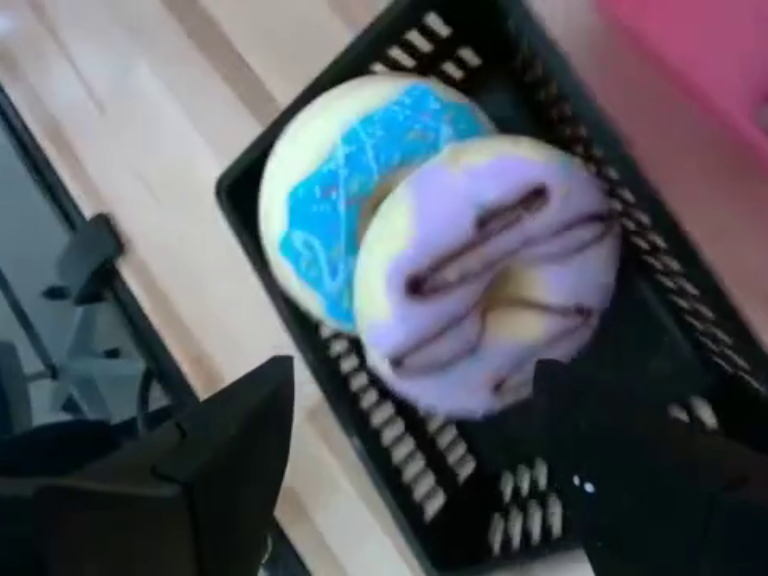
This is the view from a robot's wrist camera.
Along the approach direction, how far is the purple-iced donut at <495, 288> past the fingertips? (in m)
0.037 metres
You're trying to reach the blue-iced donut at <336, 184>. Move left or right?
left
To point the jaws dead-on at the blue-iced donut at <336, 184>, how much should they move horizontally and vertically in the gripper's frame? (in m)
0.019 metres to the left, 0.033 metres up
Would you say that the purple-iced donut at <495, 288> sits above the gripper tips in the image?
yes
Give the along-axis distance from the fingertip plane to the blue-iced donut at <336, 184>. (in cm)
4.8 centimetres
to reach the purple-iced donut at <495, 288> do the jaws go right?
yes
